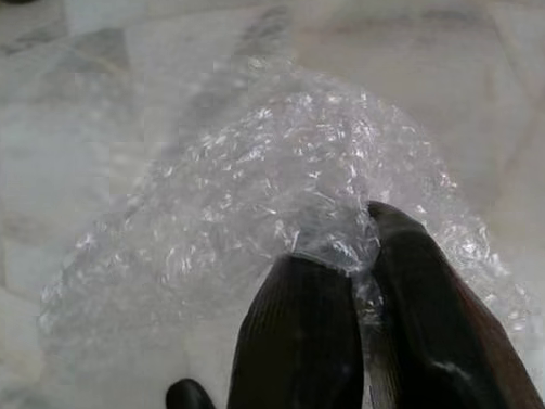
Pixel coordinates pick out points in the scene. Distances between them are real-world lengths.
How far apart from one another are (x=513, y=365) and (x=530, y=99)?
729 millimetres

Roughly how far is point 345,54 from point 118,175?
0.473 metres

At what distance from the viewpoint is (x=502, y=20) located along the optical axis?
0.712 metres

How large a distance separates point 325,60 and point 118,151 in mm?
423

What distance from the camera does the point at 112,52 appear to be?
2.919 ft

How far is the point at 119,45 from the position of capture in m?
0.889

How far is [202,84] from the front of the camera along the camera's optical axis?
2.709 feet

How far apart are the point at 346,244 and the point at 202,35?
85.4cm

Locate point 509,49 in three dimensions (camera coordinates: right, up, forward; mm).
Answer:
(384, 250, 692)

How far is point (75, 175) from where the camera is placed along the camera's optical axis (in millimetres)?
857

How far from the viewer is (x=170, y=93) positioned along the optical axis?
0.836 m

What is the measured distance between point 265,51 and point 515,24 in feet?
1.396

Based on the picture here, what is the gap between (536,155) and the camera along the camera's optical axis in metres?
0.640

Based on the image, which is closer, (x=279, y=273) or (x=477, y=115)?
(x=279, y=273)

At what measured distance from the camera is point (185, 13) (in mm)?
866

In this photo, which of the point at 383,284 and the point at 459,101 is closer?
the point at 383,284

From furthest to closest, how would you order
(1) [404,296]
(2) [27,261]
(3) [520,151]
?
(2) [27,261] → (3) [520,151] → (1) [404,296]

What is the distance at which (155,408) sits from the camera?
0.699 metres

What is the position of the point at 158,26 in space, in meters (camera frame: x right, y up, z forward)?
(-0.226, 0.355, 0.874)

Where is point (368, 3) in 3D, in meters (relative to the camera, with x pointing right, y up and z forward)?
(0.179, 0.371, 0.800)

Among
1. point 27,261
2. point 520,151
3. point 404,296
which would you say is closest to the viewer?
point 404,296

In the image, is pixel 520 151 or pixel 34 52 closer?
pixel 520 151

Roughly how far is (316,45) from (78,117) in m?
0.489
